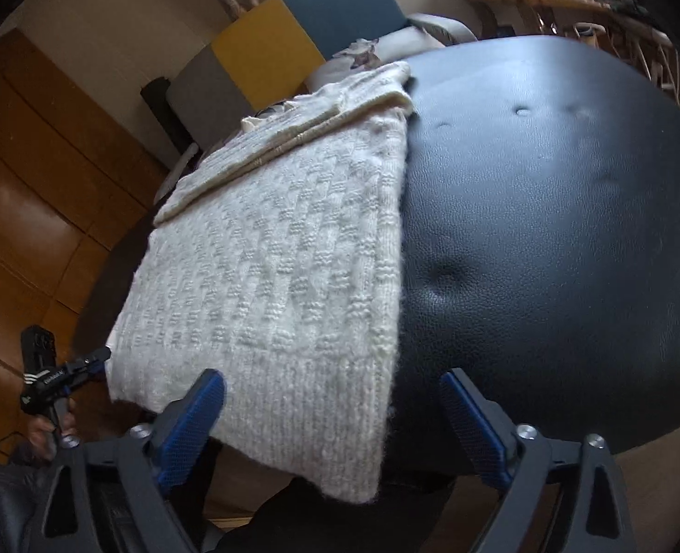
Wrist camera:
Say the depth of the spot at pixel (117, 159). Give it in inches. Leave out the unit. 48.3
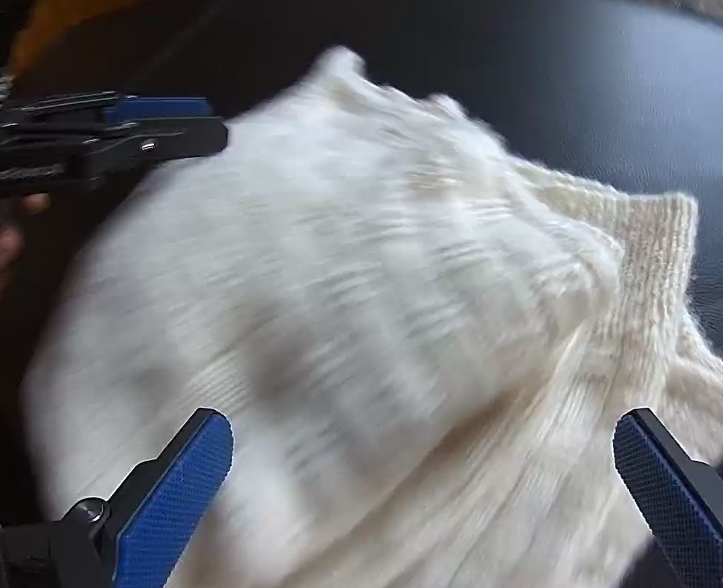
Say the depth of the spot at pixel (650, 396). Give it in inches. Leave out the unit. 6.0
